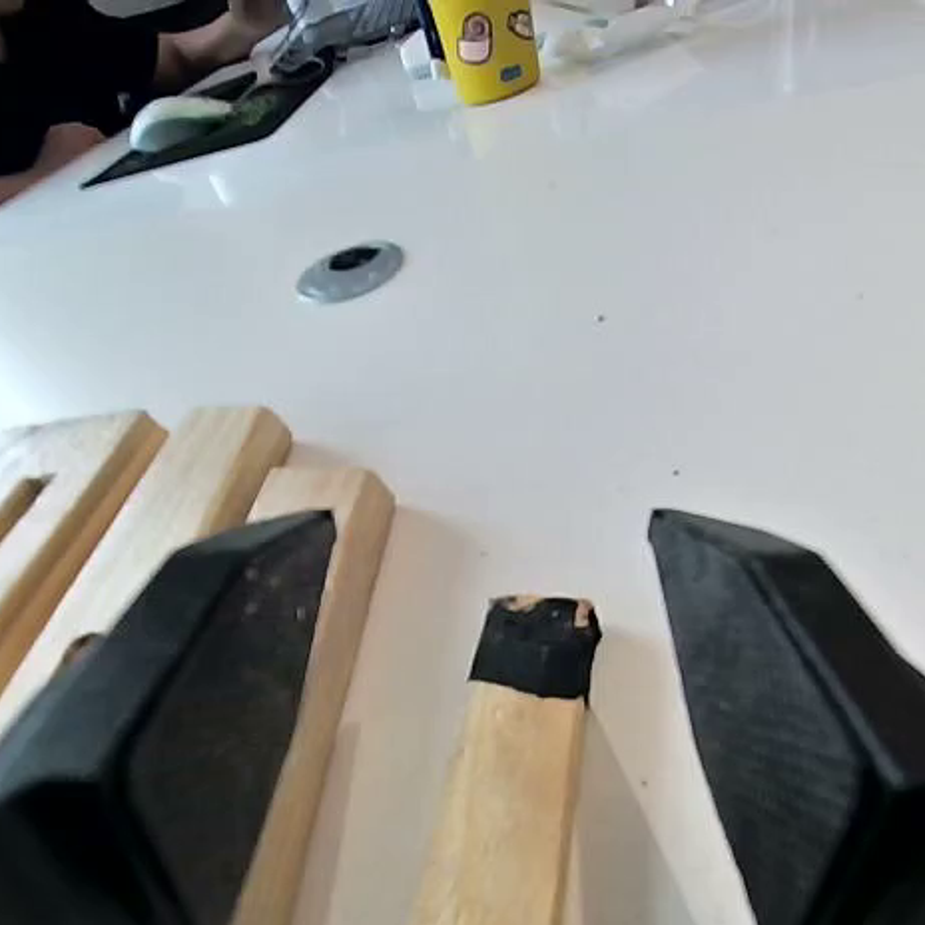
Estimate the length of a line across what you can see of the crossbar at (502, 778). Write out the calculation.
True size: about 2.4 cm
Endpoints: (451, 772), (577, 789)
Size in pixels = sqrt((577 - 451)^2 + (789 - 772)^2) = 127 px
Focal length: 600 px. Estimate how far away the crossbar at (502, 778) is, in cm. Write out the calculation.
Depth = focal length * true size / size in pixels = 600 * 2.4 / 127 = 11.3 cm
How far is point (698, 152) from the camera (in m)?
0.305
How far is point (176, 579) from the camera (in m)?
0.070
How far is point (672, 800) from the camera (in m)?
0.114
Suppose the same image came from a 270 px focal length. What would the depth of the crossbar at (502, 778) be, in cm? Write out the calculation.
Depth = focal length * true size / size in pixels = 270 * 2.4 / 127 = 5.1 cm
